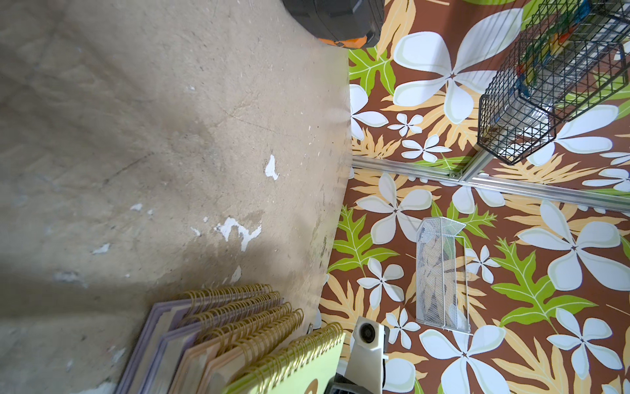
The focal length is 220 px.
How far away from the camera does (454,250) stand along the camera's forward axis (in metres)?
0.651

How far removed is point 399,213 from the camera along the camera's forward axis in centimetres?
73.4

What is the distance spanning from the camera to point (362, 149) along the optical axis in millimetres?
788

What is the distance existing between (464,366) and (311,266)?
1.526ft

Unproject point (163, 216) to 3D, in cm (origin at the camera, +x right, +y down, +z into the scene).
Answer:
(-7.6, 0.9, 11.0)

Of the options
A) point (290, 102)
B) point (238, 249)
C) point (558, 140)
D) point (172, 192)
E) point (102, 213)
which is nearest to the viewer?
point (102, 213)

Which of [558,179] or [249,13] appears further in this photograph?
[558,179]

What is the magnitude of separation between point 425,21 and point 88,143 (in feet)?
1.640

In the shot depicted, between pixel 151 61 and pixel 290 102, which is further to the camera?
pixel 290 102

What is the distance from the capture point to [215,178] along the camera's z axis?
14.1 centimetres

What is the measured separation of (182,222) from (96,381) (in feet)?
0.226

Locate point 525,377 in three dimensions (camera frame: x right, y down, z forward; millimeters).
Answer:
(511, 408, 531)

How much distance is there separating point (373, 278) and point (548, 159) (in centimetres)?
56.1

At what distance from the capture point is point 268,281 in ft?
0.861

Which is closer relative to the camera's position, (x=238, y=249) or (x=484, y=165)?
(x=238, y=249)

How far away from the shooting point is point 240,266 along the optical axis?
193 millimetres

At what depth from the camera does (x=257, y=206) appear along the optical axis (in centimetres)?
20.2

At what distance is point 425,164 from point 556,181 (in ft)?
1.190

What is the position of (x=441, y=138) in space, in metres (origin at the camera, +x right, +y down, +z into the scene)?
(0.374, -0.162, 0.649)

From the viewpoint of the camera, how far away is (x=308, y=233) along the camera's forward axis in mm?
417

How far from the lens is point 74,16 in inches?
2.56

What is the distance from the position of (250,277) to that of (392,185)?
661 mm

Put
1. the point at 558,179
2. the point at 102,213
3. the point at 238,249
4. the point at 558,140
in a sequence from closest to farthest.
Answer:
the point at 102,213, the point at 238,249, the point at 558,140, the point at 558,179
